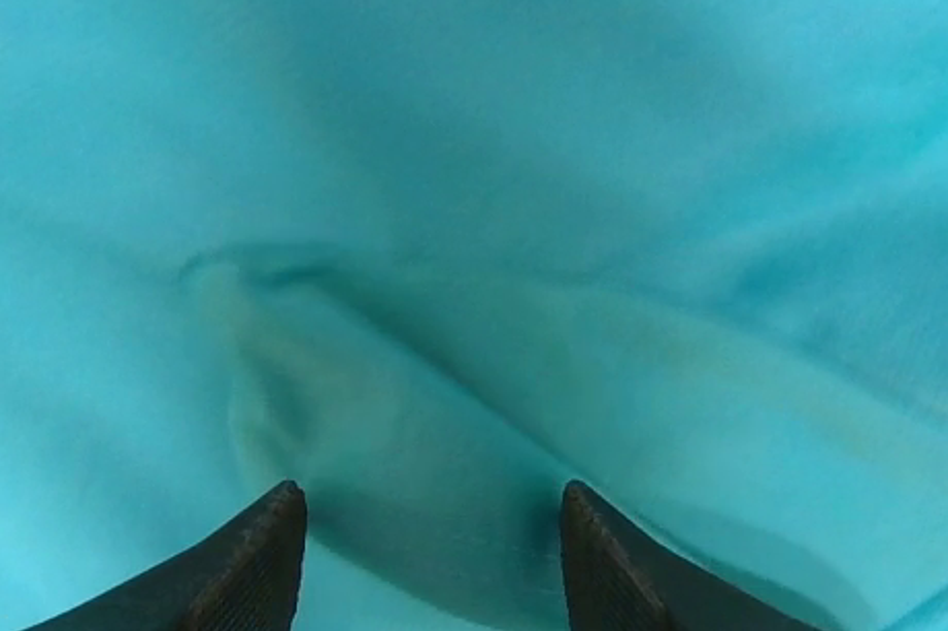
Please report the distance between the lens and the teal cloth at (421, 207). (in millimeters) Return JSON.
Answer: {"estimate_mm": 144}
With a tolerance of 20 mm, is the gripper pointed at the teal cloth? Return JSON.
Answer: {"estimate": false}
